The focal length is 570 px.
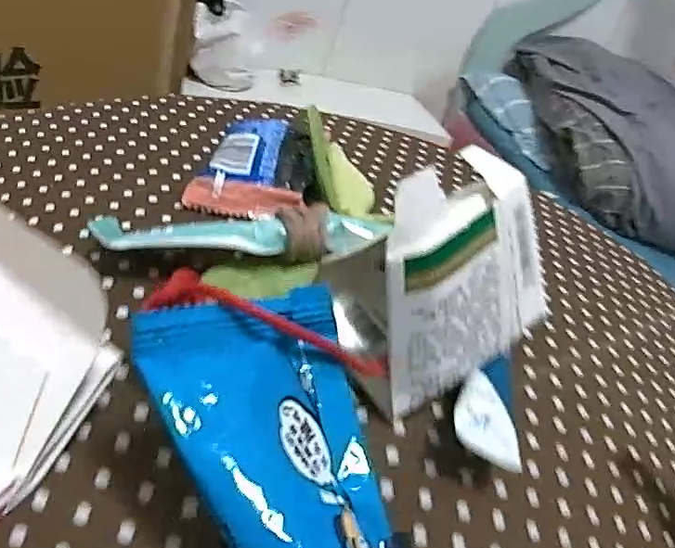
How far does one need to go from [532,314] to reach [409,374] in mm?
60

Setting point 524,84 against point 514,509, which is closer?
point 514,509

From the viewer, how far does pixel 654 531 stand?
162mm

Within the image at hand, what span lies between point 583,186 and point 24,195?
1.143 m

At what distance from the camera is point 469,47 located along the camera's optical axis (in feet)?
5.076

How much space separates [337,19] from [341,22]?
0.051 ft

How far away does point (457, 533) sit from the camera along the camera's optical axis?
14.4 centimetres

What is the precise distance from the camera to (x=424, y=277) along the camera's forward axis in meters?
0.146

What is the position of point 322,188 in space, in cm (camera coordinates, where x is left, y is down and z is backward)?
(0.6, -3.7, -24.3)

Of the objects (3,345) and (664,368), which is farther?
(664,368)

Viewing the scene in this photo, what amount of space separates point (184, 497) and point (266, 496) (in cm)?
3.9

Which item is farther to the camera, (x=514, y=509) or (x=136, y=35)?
(x=136, y=35)

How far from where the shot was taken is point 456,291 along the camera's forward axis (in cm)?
15.6

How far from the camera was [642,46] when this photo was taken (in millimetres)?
1573

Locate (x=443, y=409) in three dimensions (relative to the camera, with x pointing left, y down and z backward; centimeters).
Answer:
(-3.5, 4.4, -18.1)

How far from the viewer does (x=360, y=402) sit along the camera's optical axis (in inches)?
6.78

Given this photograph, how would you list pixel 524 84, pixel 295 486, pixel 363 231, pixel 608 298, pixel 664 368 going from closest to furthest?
pixel 295 486 → pixel 363 231 → pixel 664 368 → pixel 608 298 → pixel 524 84

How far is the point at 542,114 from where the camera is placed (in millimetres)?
1354

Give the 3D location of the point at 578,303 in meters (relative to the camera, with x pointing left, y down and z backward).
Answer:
(-0.119, 0.010, -0.267)

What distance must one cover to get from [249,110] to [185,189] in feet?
0.370

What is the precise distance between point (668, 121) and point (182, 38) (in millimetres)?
1119

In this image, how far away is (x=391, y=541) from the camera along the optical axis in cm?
10.8

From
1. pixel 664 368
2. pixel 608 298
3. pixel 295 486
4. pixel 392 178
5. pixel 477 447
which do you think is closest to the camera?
pixel 295 486
